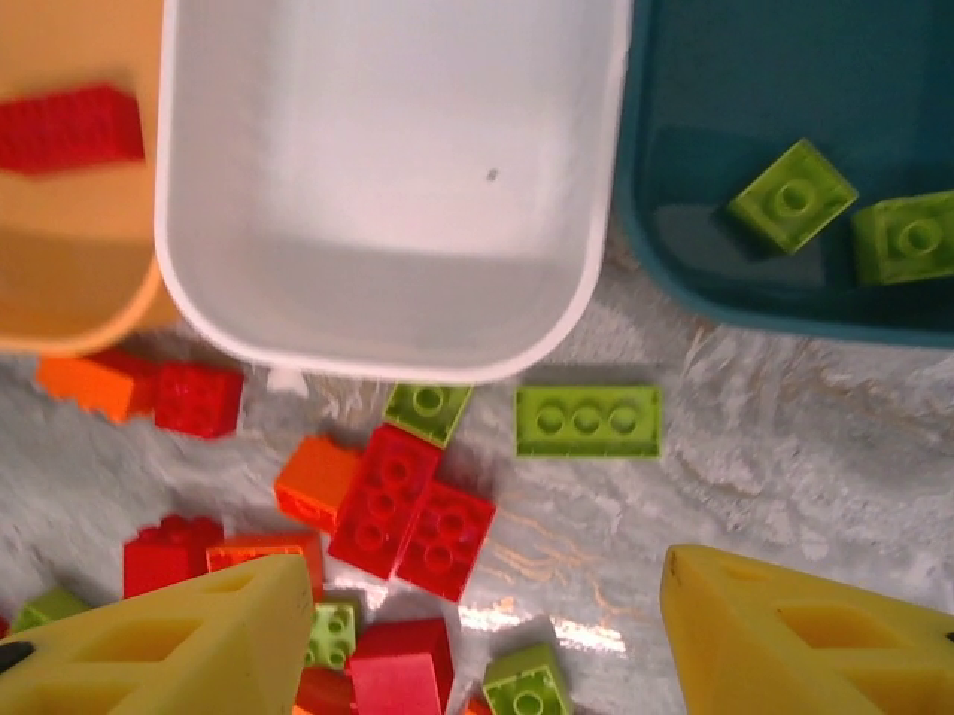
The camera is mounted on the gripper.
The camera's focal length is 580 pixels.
the dark teal tray at pixel (734, 81) left-right relation to gripper ... Right
the small green lego at pixel (902, 234) lateral side vs the fingertips ... Right
the small green lego at pixel (902, 234) ahead of fingertips along the gripper's pointing direction ... 0.153 meters
fingers to the dark teal tray at pixel (734, 81) forward along the tool axis ... 0.206 meters
finger alignment to the lime green lego at pixel (799, 194) ... 0.127 meters to the right, then 0.033 meters up
EE vertical move in image to aim at the small green lego at pixel (902, 234) ... Up
